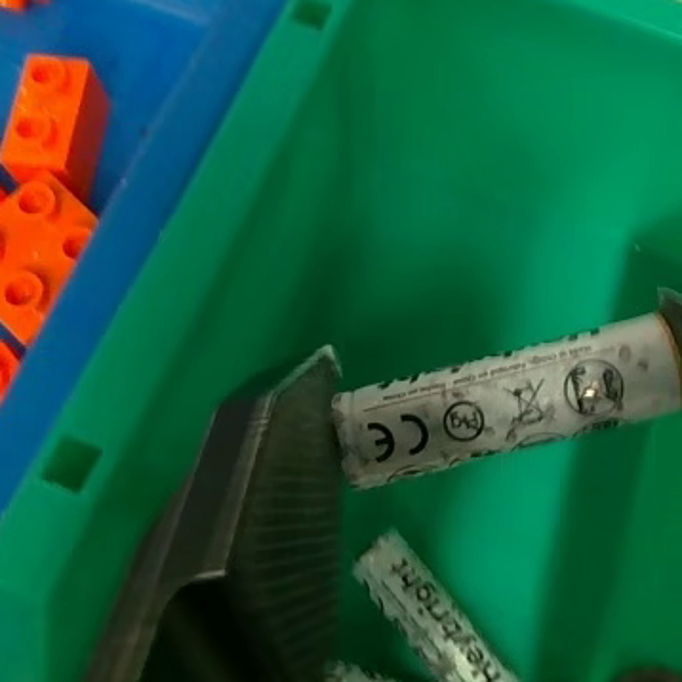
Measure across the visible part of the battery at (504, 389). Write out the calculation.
True size ~ 1.2 cm
Edges: (497, 358), (519, 446)
Size in the image = sqrt((519 - 497)**2 + (446 - 358)**2) = 91 px
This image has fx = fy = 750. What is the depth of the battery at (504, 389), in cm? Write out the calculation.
Distance = focal length * true size / size in the image = 750 * 1.2 / 91 = 9.9 cm
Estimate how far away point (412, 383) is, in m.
0.102
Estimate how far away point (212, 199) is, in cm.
11.6
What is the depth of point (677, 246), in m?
0.195
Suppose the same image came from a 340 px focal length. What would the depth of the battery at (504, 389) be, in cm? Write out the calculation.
Distance = focal length * true size / size in the image = 340 * 1.2 / 91 = 4.5 cm
